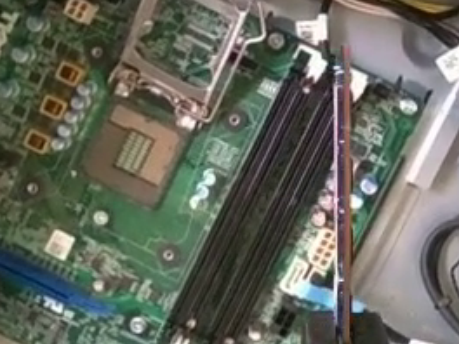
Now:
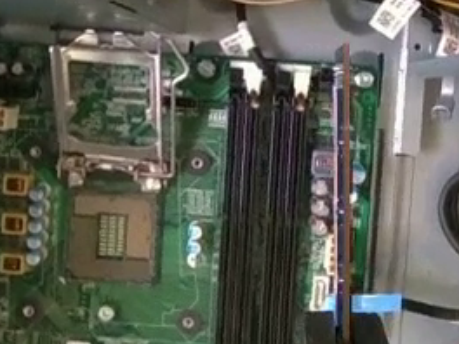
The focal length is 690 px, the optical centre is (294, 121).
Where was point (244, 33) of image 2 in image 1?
[321, 25]
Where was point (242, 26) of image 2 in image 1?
[322, 18]
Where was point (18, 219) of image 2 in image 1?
[58, 105]
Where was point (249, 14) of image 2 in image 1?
[332, 10]
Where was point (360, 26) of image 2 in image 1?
[423, 60]
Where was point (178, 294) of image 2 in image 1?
[169, 227]
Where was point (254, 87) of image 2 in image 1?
[314, 75]
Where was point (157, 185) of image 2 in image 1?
[192, 124]
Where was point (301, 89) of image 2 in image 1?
[354, 93]
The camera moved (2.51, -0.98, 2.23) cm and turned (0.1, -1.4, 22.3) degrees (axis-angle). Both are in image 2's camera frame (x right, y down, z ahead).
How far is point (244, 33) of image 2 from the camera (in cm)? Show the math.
In image 1: (321, 25)
Lens distortion: small
Corrected for the turn = (321, 25) rotated by (-0.1, 1.4, -22.3) degrees = (299, 20)
Parallax in x = 299 - 244 = 55 px
Pixels from centre = 299 - 294 = 5 px
Depth = (focal length * move right - pixels from centre * move ahead) / parallax = (690 * 2.51 - 5 * 2.23) / 55 = (1731.9 - 11.15) / 55 = 1720.75 / 55 = 31.3 cm
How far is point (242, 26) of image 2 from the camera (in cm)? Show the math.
In image 1: (322, 18)
Lens distortion: small
Corrected for the turn = (322, 18) rotated by (-0.1, 1.4, -22.3) degrees = (297, 13)
Parallax in x = 297 - 242 = 55 px
Pixels from centre = 297 - 294 = 3 px
Depth = (focal length * move right - pixels from centre * move ahead) / parallax = (690 * 2.51 - 3 * 2.23) / 55 = (1731.9 - 6.69) / 55 = 1725.21 / 55 = 31.4 cm
